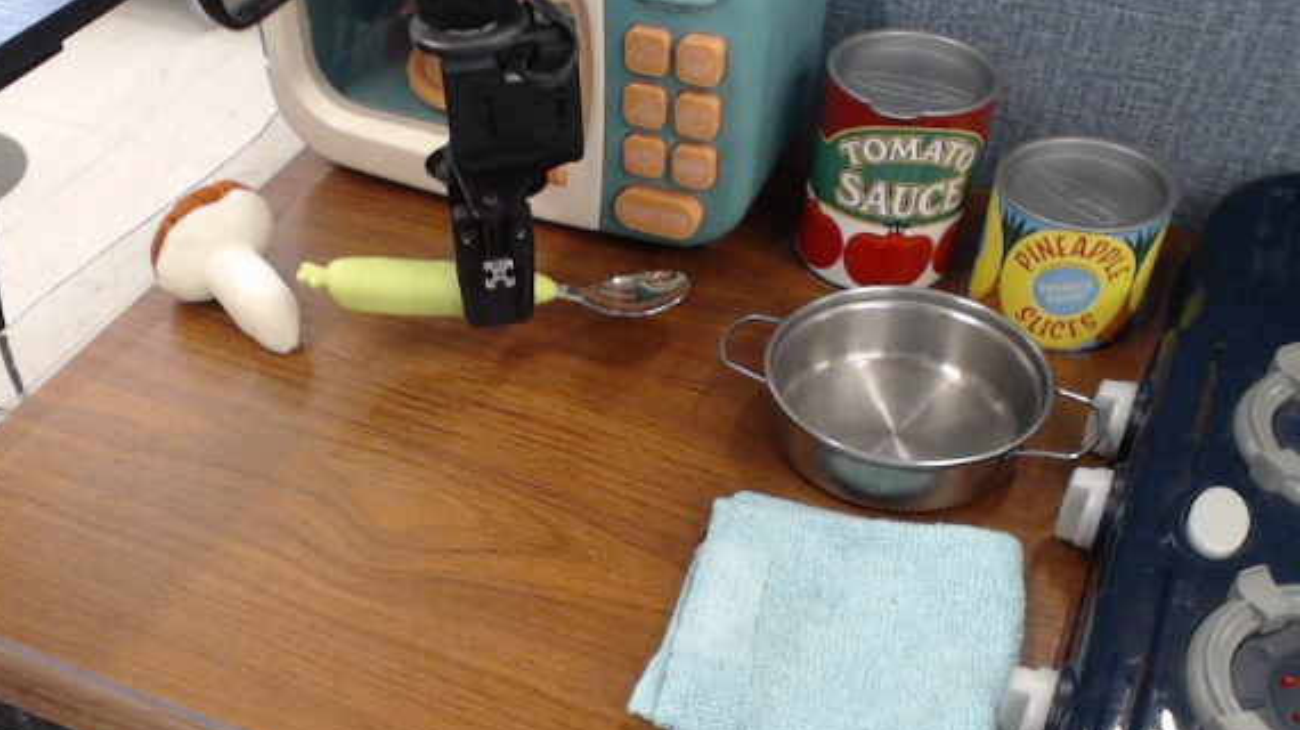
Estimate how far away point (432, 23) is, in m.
0.461
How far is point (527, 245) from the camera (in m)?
0.496
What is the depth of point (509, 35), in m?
0.458
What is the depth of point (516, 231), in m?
0.492
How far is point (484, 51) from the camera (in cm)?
45.7
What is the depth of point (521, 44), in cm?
46.2
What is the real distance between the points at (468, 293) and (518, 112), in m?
0.068
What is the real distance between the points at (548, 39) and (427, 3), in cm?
4.1
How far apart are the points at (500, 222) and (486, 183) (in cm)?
1.9
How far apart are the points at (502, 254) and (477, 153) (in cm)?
4.0
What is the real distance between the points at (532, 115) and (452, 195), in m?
0.058
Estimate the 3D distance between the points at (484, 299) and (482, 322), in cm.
0.9
